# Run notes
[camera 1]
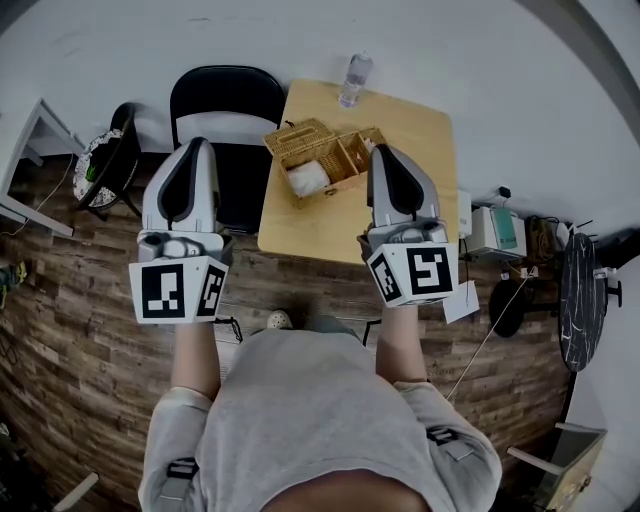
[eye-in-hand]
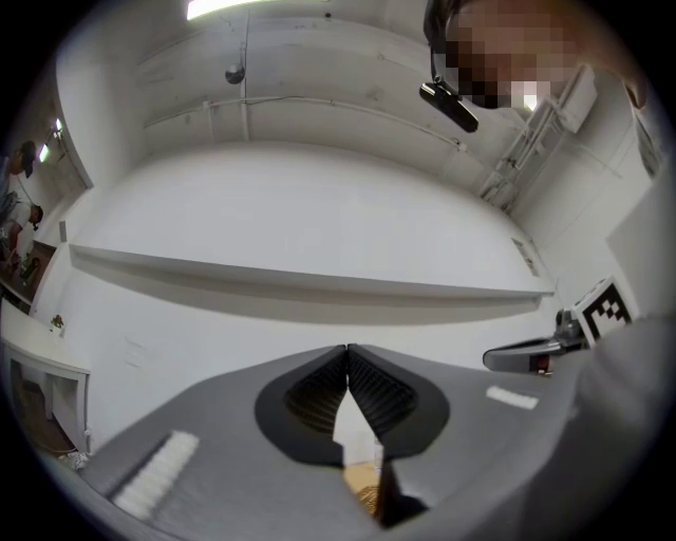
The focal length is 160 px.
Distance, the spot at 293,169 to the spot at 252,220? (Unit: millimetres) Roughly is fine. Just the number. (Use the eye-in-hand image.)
612
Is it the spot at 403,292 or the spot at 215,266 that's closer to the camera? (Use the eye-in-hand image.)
spot at 215,266
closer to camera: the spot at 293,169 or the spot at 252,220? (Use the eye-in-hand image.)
spot at 252,220
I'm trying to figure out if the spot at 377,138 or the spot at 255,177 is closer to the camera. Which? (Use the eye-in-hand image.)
spot at 255,177
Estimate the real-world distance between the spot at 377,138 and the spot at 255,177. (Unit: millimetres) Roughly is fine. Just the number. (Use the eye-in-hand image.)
1303
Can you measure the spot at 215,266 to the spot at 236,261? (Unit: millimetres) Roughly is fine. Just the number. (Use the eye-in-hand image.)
108
